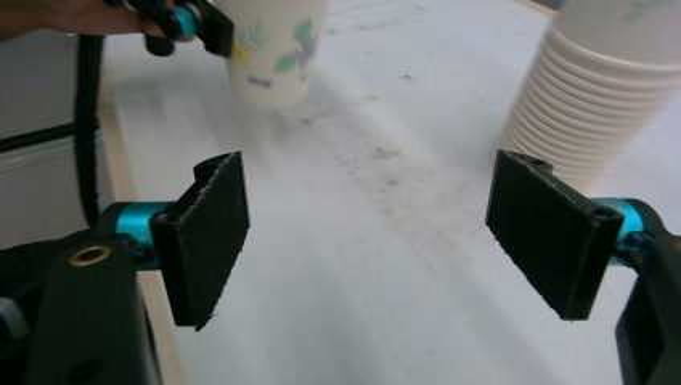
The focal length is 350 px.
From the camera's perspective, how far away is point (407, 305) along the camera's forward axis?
191 millimetres

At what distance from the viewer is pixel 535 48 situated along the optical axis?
15.16 inches

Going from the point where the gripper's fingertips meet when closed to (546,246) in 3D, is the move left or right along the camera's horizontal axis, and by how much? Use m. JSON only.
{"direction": "right", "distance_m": 0.042}

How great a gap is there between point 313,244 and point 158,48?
21.2cm

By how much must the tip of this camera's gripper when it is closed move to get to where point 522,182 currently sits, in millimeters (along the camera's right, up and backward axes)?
(40, 9, 19)

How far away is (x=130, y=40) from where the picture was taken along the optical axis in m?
0.398

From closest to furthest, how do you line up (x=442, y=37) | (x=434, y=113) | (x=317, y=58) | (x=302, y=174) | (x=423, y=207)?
1. (x=423, y=207)
2. (x=302, y=174)
3. (x=434, y=113)
4. (x=317, y=58)
5. (x=442, y=37)

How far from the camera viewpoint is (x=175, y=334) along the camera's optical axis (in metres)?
0.182

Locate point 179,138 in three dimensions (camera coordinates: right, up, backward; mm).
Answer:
(-132, 44, -285)

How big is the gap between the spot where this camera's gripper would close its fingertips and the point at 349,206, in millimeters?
125

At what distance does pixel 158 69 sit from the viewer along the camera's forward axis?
14.03 inches

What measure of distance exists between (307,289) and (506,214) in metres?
0.127

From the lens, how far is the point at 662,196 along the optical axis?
0.795 ft

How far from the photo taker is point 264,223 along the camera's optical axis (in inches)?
8.97

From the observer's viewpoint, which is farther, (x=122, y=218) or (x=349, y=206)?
(x=349, y=206)

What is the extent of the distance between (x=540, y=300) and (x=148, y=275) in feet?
0.734

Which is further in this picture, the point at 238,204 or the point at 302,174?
the point at 302,174

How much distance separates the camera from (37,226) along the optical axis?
40.97 inches

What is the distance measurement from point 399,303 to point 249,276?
3.41 inches

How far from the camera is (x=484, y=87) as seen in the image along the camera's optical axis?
0.333 m

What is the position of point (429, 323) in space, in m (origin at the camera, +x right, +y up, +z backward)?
(0.047, -0.070, -0.185)

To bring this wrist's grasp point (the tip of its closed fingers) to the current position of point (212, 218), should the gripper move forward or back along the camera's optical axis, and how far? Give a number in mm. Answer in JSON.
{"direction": "back", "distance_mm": 26}

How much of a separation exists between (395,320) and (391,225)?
0.062 metres

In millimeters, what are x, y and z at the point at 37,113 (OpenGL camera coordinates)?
(-1237, 323, -1418)

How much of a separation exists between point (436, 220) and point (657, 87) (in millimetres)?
131

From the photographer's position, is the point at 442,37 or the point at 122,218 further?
the point at 442,37

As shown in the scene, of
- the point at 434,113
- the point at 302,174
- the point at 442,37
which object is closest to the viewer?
the point at 302,174
